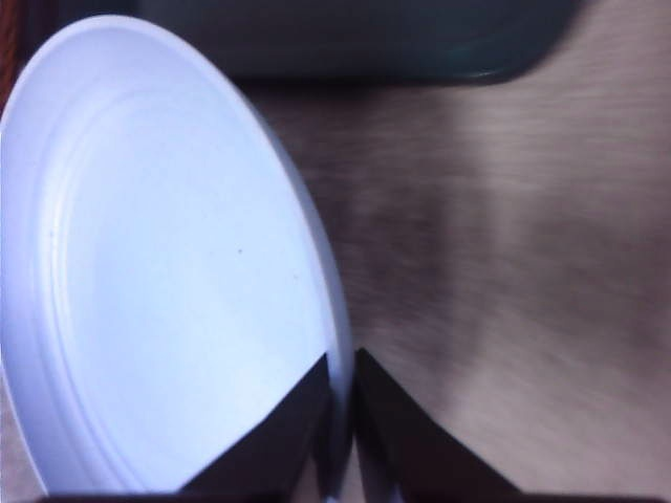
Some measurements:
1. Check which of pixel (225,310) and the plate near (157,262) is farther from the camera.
the plate near (157,262)
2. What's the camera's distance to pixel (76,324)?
approximately 21 cm
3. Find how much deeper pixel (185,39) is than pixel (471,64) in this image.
approximately 5 cm
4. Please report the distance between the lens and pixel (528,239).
approximately 14 cm
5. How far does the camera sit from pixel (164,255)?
approximately 17 cm
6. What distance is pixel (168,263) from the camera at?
approximately 16 cm
